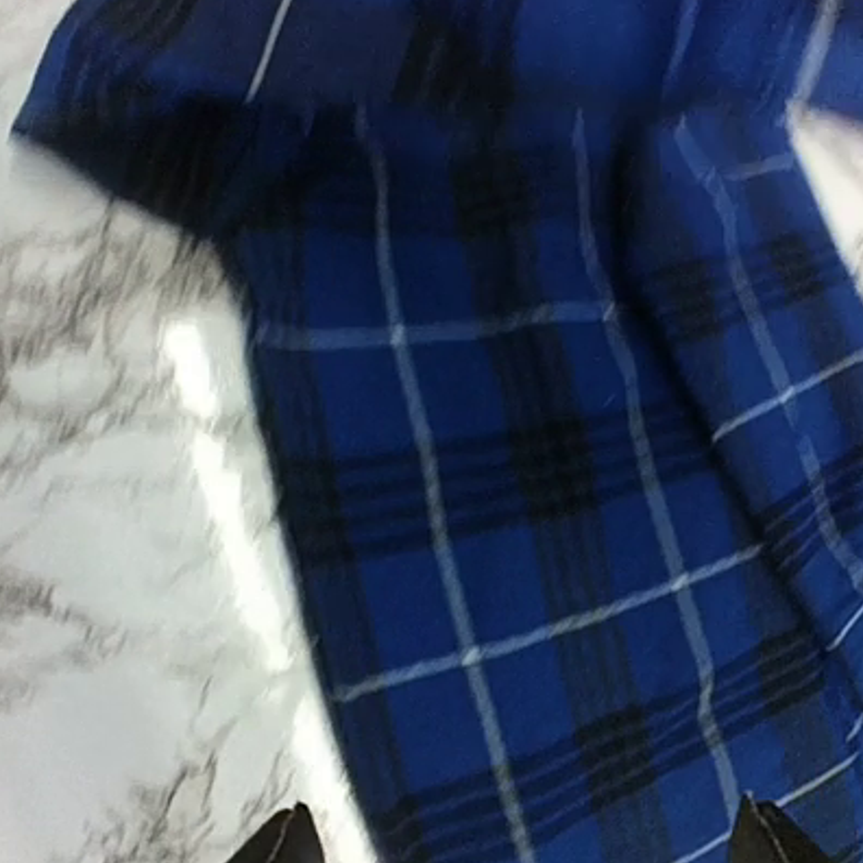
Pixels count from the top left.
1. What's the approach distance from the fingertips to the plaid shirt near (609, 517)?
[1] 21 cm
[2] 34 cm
1
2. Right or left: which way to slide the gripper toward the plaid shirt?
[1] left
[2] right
2
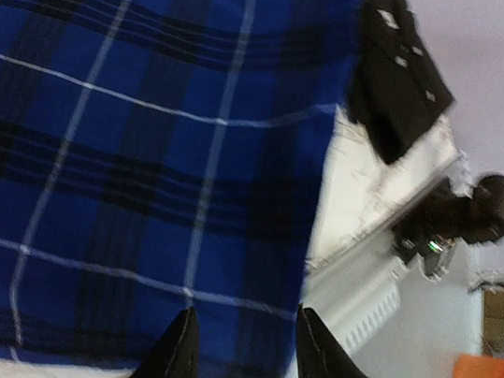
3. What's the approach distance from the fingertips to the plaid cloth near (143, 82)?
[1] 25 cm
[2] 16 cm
2
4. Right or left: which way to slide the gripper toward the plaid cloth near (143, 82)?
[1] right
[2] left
2
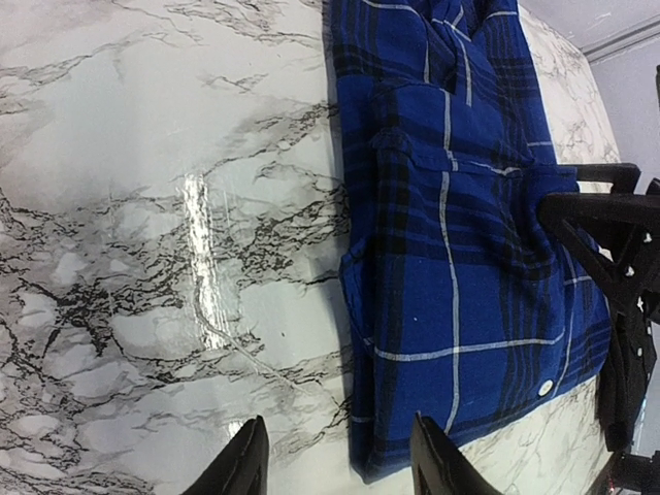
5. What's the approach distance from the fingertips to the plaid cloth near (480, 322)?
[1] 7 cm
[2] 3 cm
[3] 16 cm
1
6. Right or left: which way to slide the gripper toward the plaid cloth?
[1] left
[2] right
2
